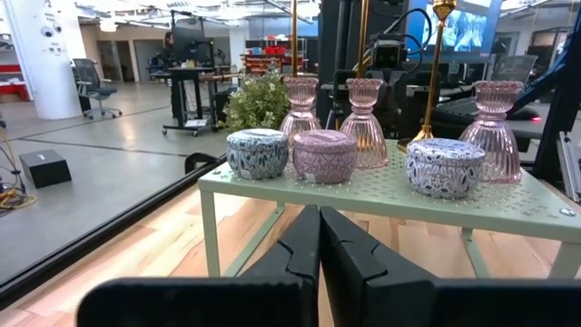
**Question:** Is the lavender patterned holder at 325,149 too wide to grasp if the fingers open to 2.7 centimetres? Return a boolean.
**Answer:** true

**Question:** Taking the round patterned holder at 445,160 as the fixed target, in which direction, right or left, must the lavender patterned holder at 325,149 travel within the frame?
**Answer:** right

